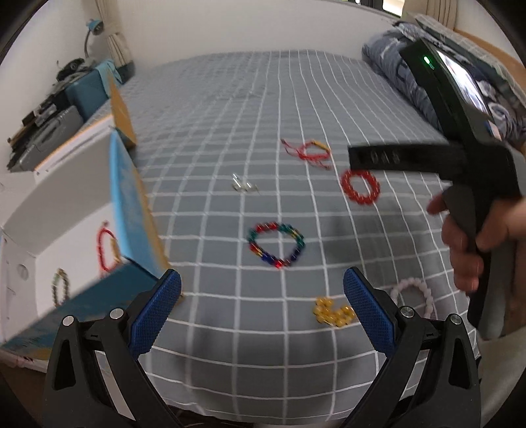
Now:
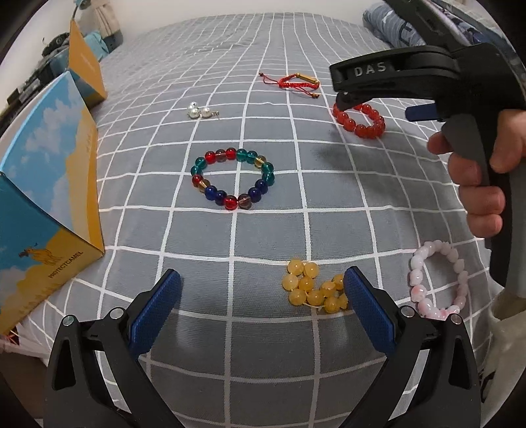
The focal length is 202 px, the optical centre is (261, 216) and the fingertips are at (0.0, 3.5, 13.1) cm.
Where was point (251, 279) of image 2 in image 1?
[296, 310]
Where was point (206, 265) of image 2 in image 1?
[268, 304]
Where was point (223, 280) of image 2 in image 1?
[280, 312]
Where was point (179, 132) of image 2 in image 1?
[229, 203]
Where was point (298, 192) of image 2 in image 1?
[320, 254]
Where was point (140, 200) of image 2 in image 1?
[210, 259]
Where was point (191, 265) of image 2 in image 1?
[258, 304]
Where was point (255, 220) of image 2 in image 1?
[296, 274]
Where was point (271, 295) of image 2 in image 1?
[307, 318]
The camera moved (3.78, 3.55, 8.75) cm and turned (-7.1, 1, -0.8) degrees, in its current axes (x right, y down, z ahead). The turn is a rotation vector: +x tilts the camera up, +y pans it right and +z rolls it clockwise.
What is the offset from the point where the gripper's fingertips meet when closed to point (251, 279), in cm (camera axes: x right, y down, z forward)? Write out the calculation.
Match in image 1: (296, 310)
Lens distortion: too large to triangulate
Estimated depth ≈ 11.8 cm
Right of the camera = (x − centre x) × depth / focal length = (251 − 261) × 11.8 / 202 = -0.6 cm
Down from the camera = (y − centre y) × depth / focal length = (279 − 216) × 11.8 / 202 = 3.7 cm
Offset = (right, down, depth) − fingertips = (-0.6, 3.7, 11.8) − (0.0, 3.5, 13.1) = (-0.6, 0.2, -1.3) cm
If I closed now, would that point be between the fingertips? yes
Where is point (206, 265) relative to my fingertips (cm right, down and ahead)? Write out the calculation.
Match in image 1: (268, 304)
Lens distortion: small
With the camera's turn undone = (268, 304) rotated by (7.1, -1, 0.8) degrees = (263, 276)
Parallax in x = 263 − 206 = 57 px
Pixels from centre = 263 − 261 = 2 px
Depth = (focal length × move right − pixels from centre × move ahead) / parallax = (202 × 3.78 − 2 × 8.75) / 57 = (763.56 − 17.5) / 57 = 746.06 / 57 = 13.1 cm
Right of the camera ≈ -3.8 cm
Down from the camera ≈ 3.3 cm
Offset = (right, down, depth) − fingertips = (-3.8, 3.3, 13.1) − (0.0, 3.5, 13.1) = (-3.8, -0.2, 0.0) cm
If I closed now, would that point be between the fingertips? maybe
